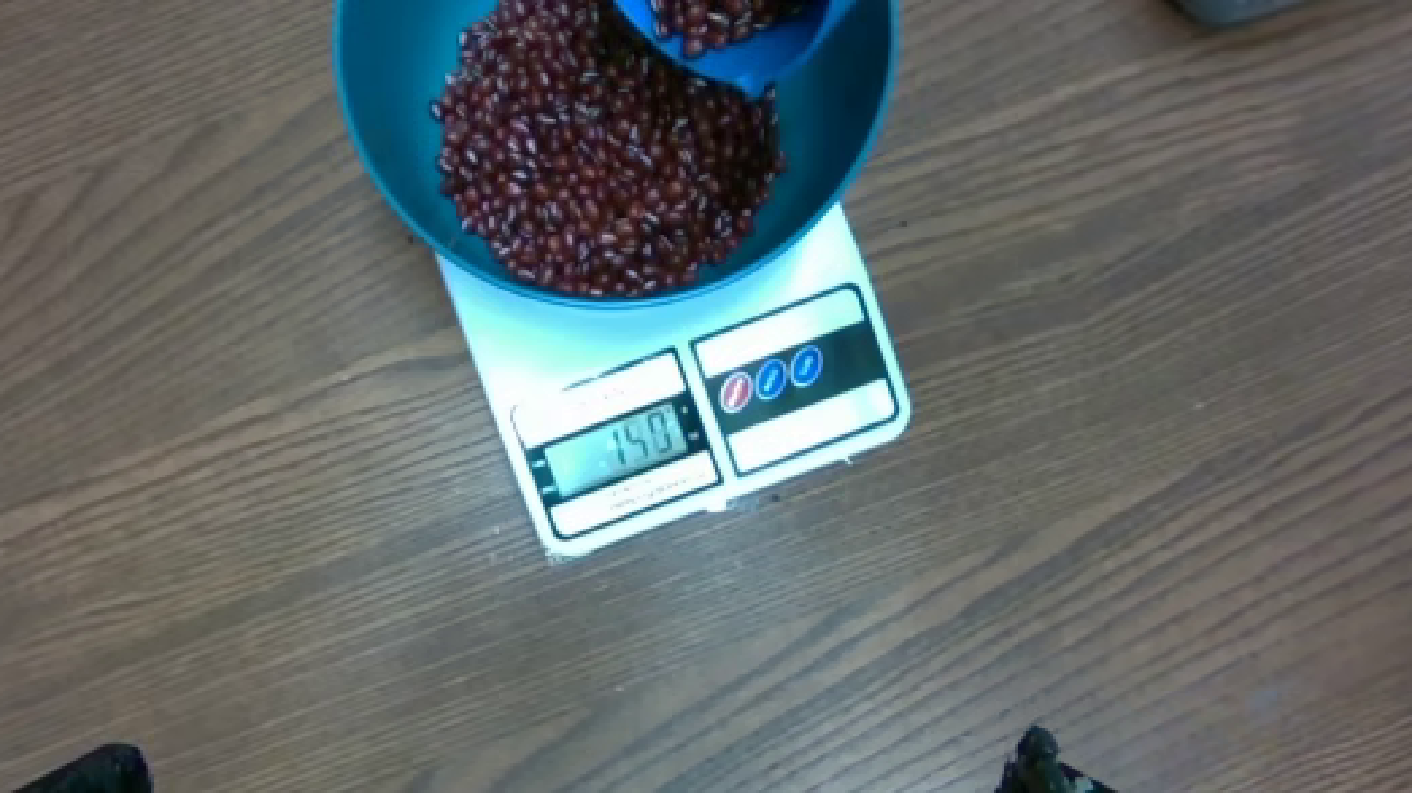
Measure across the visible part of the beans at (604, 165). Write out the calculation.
Actual span ≈ 12.0 cm
Endpoints: (450, 78), (741, 242)
Span in the image = √((741 − 450)² + (242 − 78)²) = 334 px
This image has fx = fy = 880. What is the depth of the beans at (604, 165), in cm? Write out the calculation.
Distance from the camera = focal length × actual span / span in the image = 880 × 12.0 / 334 = 31.6 cm
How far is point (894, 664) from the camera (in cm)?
35.1
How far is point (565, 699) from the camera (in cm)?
35.3
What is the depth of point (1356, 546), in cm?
34.8
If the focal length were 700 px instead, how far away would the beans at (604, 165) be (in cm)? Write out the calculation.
Distance from the camera = focal length × actual span / span in the image = 700 × 12.0 / 334 = 25.1 cm
